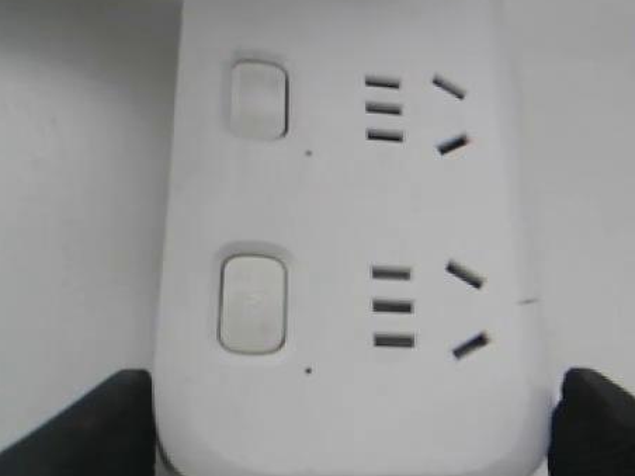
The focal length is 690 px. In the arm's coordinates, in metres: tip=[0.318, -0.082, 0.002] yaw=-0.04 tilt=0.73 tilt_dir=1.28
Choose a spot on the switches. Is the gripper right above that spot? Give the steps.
Switches: at (253, 302)
Spot straight below the gripper: (361, 447)
Gap right in the picture ~ -0.021 m
Gap up in the picture ~ 0.020 m
Picture right, in the arm's axes = (cos(yaw), sin(yaw)) = (cos(-0.04), sin(-0.04)) = (0.999, -0.040)
Picture up, in the arm's axes = (-sin(yaw), cos(yaw)) = (0.040, 0.999)
Move = gap right * picture right + gap up * picture up = -0.021 * (0.999, -0.040) + 0.020 * (0.040, 0.999) = (-0.020, 0.021) m
Target = tip + move = (0.318, -0.082) + (-0.020, 0.021) = (0.298, -0.061) m
Distance to move = sqrt((-0.020)**2 + 0.021**2) = 0.029 m
Lined up (within 0.02 m)? 0.029 >= 0.02, so no
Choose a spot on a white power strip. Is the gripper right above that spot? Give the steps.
White power strip: at (354, 239)
Spot straight below the gripper: (361, 447)
Gap right in the picture ~ -0.005 m
Gap up in the picture ~ 0.032 m
Picture right, in the arm's axes = (cos(yaw), sin(yaw)) = (cos(-0.04), sin(-0.04)) = (0.999, -0.040)
Picture up, in the arm's axes = (-sin(yaw), cos(yaw)) = (0.040, 0.999)
Move = gap right * picture right + gap up * picture up = -0.005 * (0.999, -0.040) + 0.032 * (0.040, 0.999) = (-0.004, 0.032) m
Target = tip + move = (0.318, -0.082) + (-0.004, 0.032) = (0.314, -0.050) m
Distance to move = sqrt((-0.004)**2 + 0.032**2) = 0.032 m
Lined up (within 0.02 m)? 0.032 >= 0.02, so no
